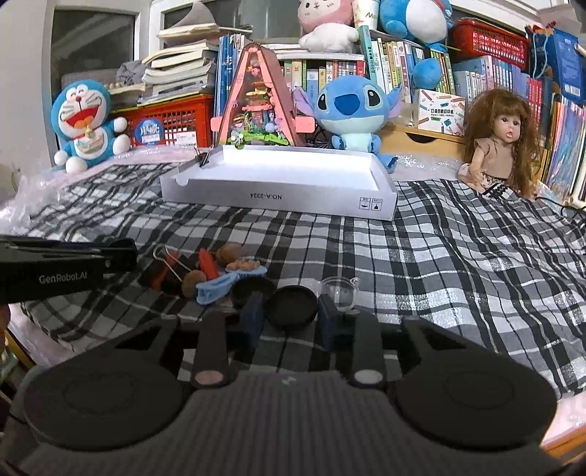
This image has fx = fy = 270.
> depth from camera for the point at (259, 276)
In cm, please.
Roughly 20.3 centimetres from the viewpoint.
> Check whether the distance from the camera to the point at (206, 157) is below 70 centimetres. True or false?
true
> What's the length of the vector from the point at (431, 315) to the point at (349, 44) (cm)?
~63.4 centimetres
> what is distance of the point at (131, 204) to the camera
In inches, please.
Looks like 13.0 inches.
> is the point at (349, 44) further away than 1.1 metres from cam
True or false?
false
